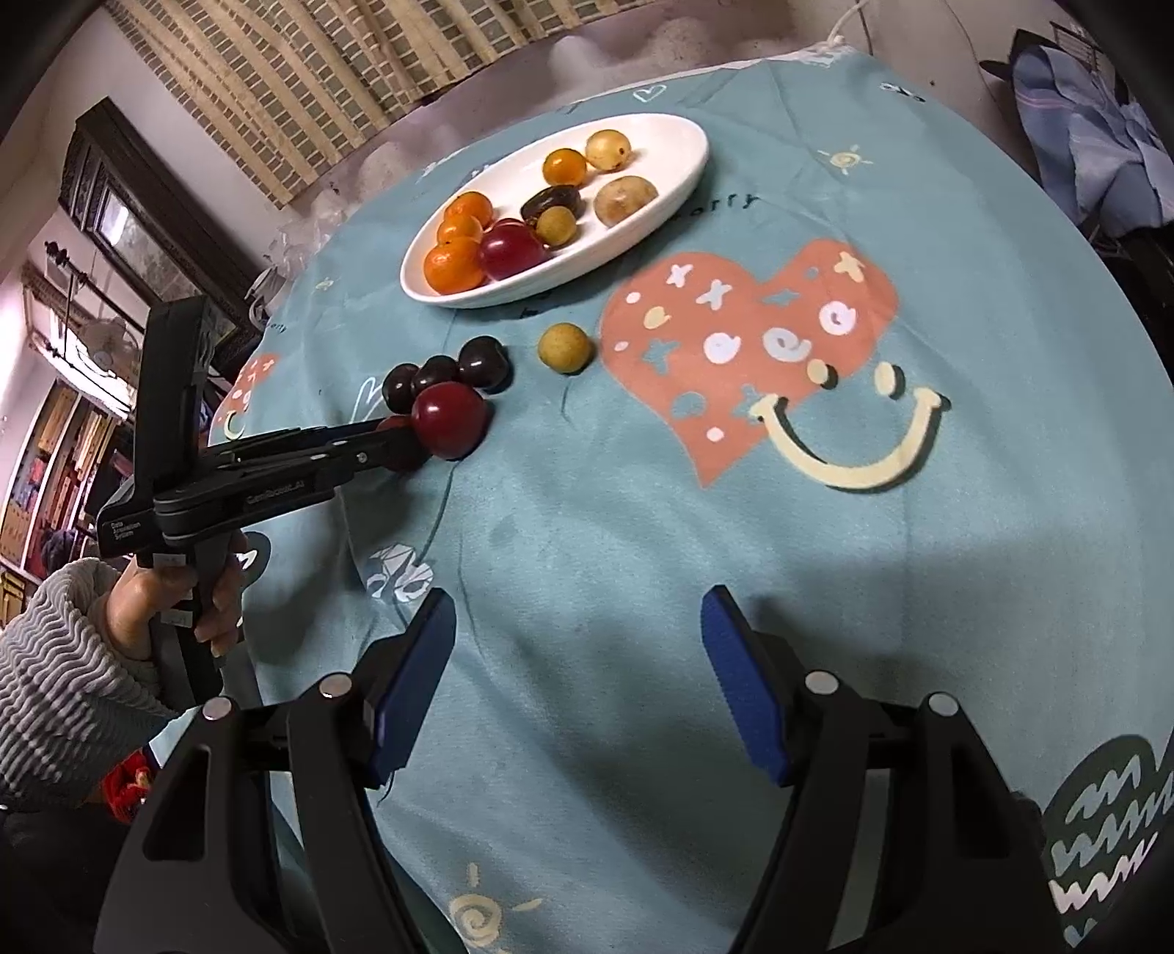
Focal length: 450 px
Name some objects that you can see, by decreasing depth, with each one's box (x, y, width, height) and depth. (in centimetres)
clear plastic bag: [266, 142, 147, 140]; 97.2 cm
yellow round fruit: [584, 129, 48, 43]; 28.7 cm
white oval plate: [400, 113, 309, 195]; 27.2 cm
yellow round fruit: [534, 205, 43, 43]; 26.2 cm
black plum: [382, 363, 37, 52]; 25.4 cm
black plum: [412, 354, 47, 44]; 24.3 cm
brown potato: [593, 175, 65, 52]; 23.3 cm
black plum: [457, 335, 54, 58]; 23.2 cm
yellow round fruit: [537, 323, 57, 52]; 21.2 cm

